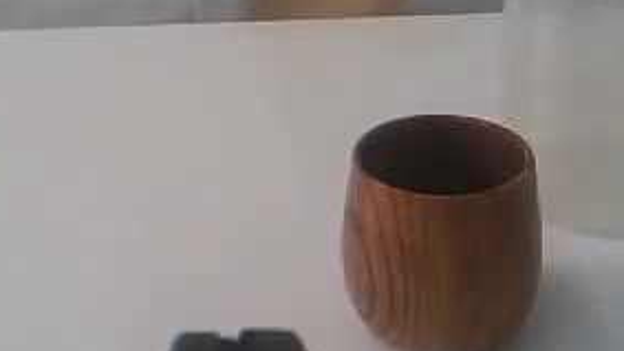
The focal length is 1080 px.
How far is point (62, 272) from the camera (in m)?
0.490
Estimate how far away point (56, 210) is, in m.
0.542
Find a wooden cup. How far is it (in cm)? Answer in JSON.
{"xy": [442, 237], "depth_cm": 38.4}
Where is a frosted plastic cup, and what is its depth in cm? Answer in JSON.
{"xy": [618, 51], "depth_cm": 46.3}
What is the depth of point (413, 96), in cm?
64.1
